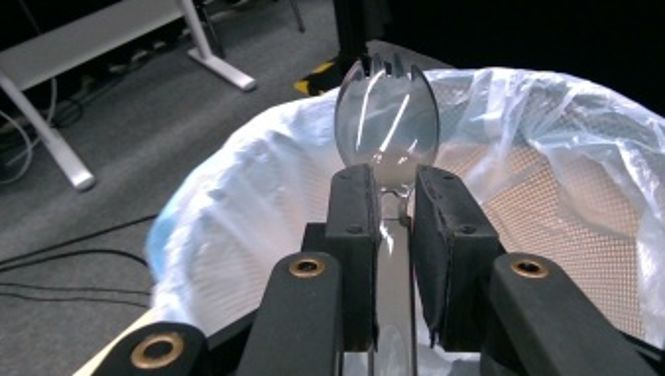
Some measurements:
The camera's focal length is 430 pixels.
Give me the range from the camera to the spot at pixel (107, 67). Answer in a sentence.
From the viewpoint of this photo, the spot at pixel (107, 67) is 2.113 meters away.

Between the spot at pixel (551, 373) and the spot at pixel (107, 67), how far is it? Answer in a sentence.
Measured in 3D, the distance from the spot at pixel (107, 67) to the spot at pixel (551, 373) is 2.421 meters.

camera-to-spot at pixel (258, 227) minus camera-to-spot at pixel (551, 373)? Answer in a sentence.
From the viewpoint, the spot at pixel (258, 227) is farther than the spot at pixel (551, 373) by approximately 0.163 meters.

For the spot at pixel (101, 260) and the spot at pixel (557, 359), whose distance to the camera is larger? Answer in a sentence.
Depth comparison of the spot at pixel (101, 260) and the spot at pixel (557, 359): the farther is the spot at pixel (101, 260).

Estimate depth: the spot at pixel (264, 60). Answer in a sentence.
Relative to the camera, the spot at pixel (264, 60) sits at a depth of 2.053 meters.

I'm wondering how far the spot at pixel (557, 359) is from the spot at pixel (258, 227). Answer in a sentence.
The real-world distance between the spot at pixel (258, 227) and the spot at pixel (557, 359) is approximately 0.175 meters.

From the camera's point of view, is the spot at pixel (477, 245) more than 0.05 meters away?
yes

